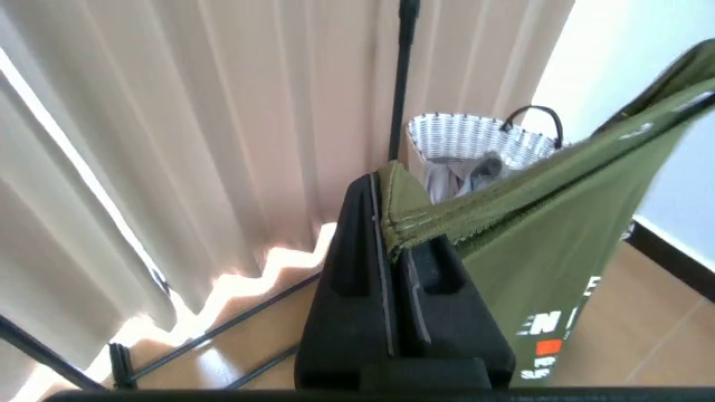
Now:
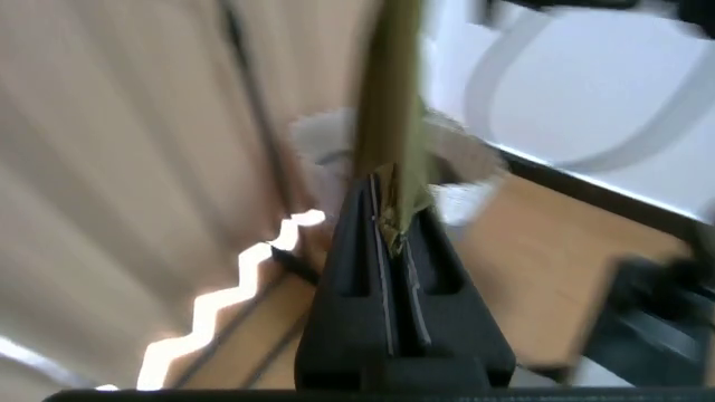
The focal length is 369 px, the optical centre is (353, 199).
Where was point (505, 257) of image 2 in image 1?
[589, 323]
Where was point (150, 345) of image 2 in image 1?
[223, 276]
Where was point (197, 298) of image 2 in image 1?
[274, 248]
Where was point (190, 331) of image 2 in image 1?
[259, 276]
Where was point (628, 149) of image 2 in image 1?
out of view
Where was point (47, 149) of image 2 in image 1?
[212, 70]
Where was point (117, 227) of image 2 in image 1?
[237, 159]
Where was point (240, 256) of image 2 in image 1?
[323, 226]
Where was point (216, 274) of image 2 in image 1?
[296, 233]
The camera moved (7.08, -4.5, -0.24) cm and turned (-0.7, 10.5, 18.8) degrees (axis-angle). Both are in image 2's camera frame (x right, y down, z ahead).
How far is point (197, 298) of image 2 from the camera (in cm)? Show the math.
Match in image 1: (274, 248)
Lens distortion: small
Corrected for the turn = (274, 248) rotated by (0.7, -10.5, -18.8) degrees = (222, 281)
Parallax in x = 222 - 197 = 25 px
Pixels from centre = 222 - 353 = -131 px
Depth = (focal length × move right - pixels from centre × move ahead) / parallax = (369 × 7.08 - (-131) × (-0.24)) / 25 = (2612.52 - 31.44) / 25 = 2581.08 / 25 = 103.2 cm
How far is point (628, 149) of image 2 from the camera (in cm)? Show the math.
Match in image 1: out of view, so can't triangulate
Depth by eye ≈ 113.0 cm
